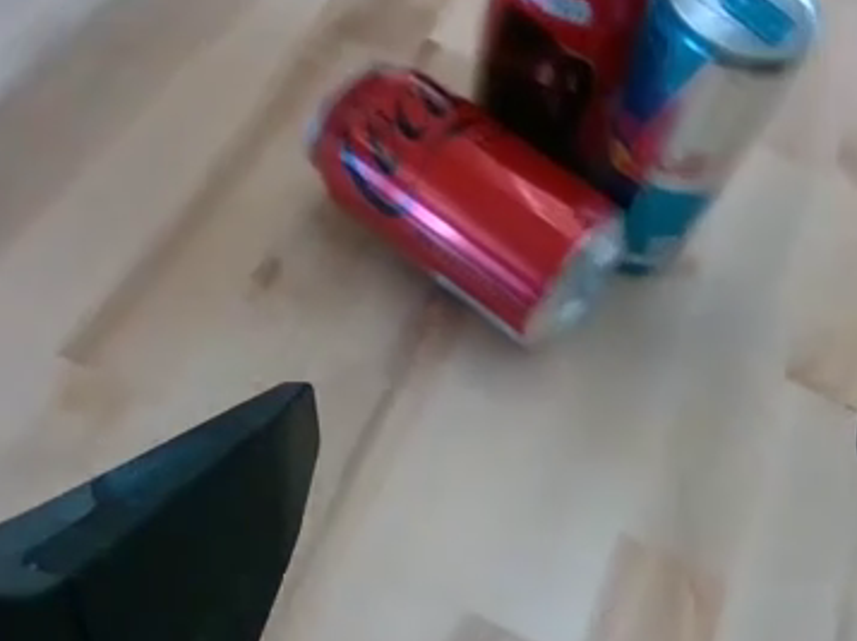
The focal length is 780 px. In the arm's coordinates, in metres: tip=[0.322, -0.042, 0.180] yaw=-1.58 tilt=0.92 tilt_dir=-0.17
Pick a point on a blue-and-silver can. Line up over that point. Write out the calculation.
Blue-and-silver can: pixel (706, 85)
Spot straight below the gripper: (442, 622)
Error right in the picture: about 0.063 m
Error up in the picture: about 0.143 m
Picture right, in the arm's axes = (cos(yaw), sin(yaw)) = (cos(-1.58), sin(-1.58)) = (-0.009, -1.000)
Picture up, in the arm's axes = (-sin(yaw), cos(yaw)) = (1.000, -0.009)
Move = error right * picture right + error up * picture up = 0.063 * (-0.009, -1.000) + 0.143 * (1.000, -0.009) = (0.142, -0.064) m
New position = tip + move = (0.322, -0.042) + (0.142, -0.064) = (0.464, -0.106) m
Length of the move = sqrt(0.142^2 + (-0.064)^2) = 0.156 m
Already lined up (within 0.02 m)? 0.156 >= 0.02, so no
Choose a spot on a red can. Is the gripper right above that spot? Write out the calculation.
Red can: pixel (562, 10)
Spot straight below the gripper: (442, 622)
Error right in the picture: about 0.018 m
Error up in the picture: about 0.176 m
Picture right, in the arm's axes = (cos(yaw), sin(yaw)) = (cos(-1.58), sin(-1.58)) = (-0.009, -1.000)
Picture up, in the arm's axes = (-sin(yaw), cos(yaw)) = (1.000, -0.009)
Move = error right * picture right + error up * picture up = 0.018 * (-0.009, -1.000) + 0.176 * (1.000, -0.009) = (0.176, -0.020) m
New position = tip + move = (0.322, -0.042) + (0.176, -0.020) = (0.498, -0.062) m
Length of the move = sqrt(0.176^2 + (-0.020)^2) = 0.177 m
Lined up (within 0.02 m)? 0.177 >= 0.02, so no
